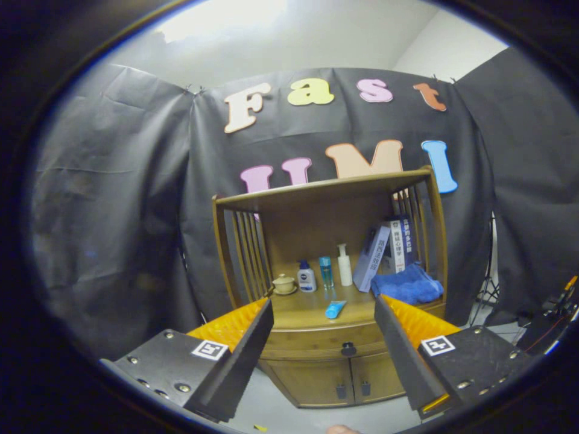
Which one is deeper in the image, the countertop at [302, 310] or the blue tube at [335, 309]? The countertop
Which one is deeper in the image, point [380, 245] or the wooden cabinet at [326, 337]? Point [380, 245]
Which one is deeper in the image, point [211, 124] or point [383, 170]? Point [211, 124]
